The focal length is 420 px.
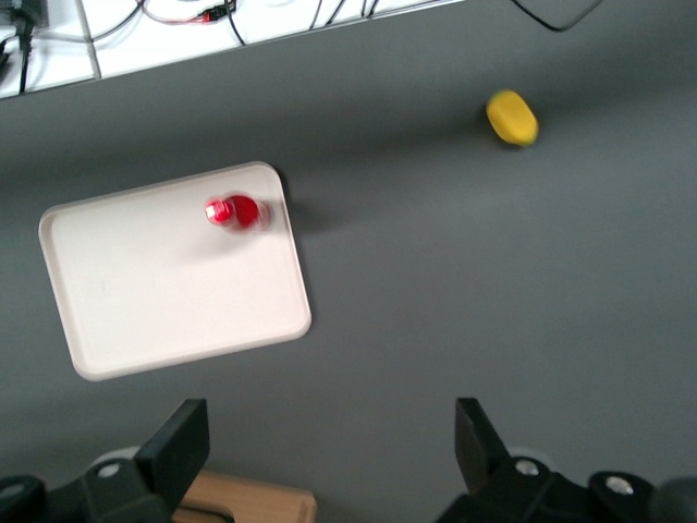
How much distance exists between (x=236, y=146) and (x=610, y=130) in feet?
1.851

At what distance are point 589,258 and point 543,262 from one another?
0.071 meters

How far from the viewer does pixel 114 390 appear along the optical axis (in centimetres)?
65.4

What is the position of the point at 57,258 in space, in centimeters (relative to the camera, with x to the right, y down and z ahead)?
(-45.6, -0.5, 64.0)

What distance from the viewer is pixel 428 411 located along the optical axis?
2.168ft

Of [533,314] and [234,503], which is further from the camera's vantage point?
[533,314]

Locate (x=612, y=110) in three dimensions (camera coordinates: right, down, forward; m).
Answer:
(0.391, -0.229, 0.627)

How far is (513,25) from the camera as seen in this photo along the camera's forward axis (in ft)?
2.029

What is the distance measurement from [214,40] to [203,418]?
636 mm

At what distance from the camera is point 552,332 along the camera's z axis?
653mm

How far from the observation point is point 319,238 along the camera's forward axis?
641 millimetres

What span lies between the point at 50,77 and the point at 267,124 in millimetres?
332

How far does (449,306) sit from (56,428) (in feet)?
2.129

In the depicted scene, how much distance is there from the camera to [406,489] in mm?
671

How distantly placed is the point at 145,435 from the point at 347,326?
367mm

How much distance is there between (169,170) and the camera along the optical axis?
0.631 metres

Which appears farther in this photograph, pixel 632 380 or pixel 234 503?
pixel 632 380

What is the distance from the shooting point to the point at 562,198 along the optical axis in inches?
25.03

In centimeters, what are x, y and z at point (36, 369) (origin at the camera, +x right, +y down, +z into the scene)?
(-49.7, 16.9, 65.1)

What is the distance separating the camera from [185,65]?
620 mm
